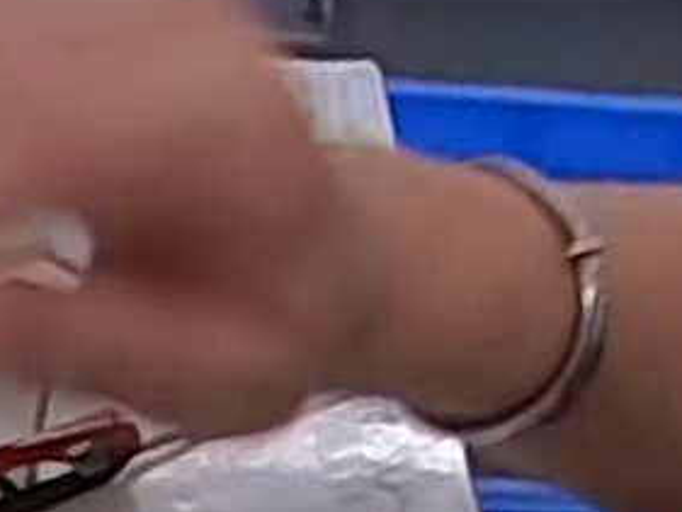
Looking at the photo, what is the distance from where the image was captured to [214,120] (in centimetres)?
27.7

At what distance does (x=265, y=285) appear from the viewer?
0.288m

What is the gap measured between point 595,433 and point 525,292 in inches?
2.69

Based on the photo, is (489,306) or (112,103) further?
(489,306)

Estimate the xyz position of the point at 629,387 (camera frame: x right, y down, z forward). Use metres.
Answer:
(0.064, 0.029, 0.410)

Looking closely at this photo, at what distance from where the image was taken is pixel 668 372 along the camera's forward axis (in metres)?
0.412

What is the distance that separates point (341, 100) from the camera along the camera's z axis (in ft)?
2.287

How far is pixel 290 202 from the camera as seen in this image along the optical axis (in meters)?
0.286

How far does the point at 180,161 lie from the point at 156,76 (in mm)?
13

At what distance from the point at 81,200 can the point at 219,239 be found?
0.024m

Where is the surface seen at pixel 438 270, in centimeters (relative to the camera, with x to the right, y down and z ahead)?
(1.8, 0.3, 34.9)

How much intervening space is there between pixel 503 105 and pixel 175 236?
60.3 centimetres

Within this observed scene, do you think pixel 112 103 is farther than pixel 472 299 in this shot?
No

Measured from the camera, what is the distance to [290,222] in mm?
286

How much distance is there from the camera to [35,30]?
0.890 ft

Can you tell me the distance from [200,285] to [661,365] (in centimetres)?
16.1

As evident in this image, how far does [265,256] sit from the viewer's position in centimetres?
28.5

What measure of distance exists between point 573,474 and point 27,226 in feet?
0.655

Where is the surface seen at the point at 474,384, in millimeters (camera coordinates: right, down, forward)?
(26, 25, 370)

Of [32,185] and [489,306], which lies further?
[489,306]

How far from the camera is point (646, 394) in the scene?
1.359 ft
